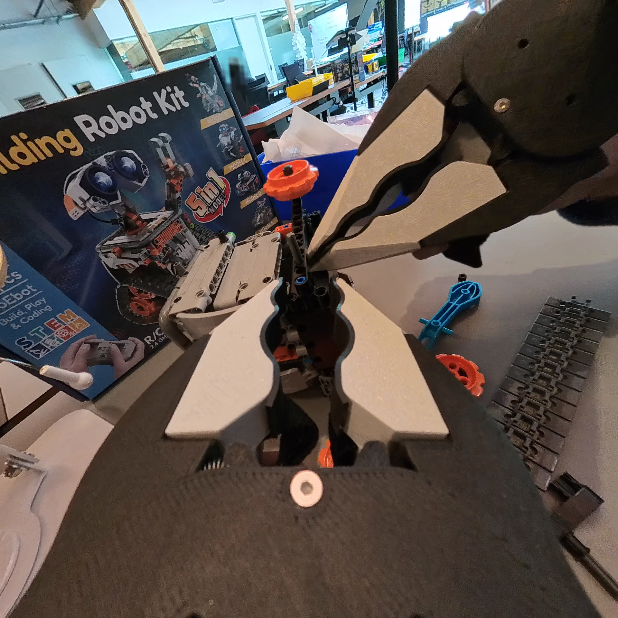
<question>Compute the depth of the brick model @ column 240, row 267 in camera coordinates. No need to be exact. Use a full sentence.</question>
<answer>The brick model @ column 240, row 267 is at a depth of 0.18 metres.</answer>
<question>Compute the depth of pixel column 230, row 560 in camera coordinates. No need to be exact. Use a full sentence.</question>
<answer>Pixel column 230, row 560 is at a depth of 0.04 metres.</answer>
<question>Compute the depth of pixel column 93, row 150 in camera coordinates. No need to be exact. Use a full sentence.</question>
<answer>Pixel column 93, row 150 is at a depth of 0.23 metres.</answer>
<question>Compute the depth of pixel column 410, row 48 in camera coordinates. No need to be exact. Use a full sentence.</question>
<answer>Pixel column 410, row 48 is at a depth of 3.89 metres.</answer>
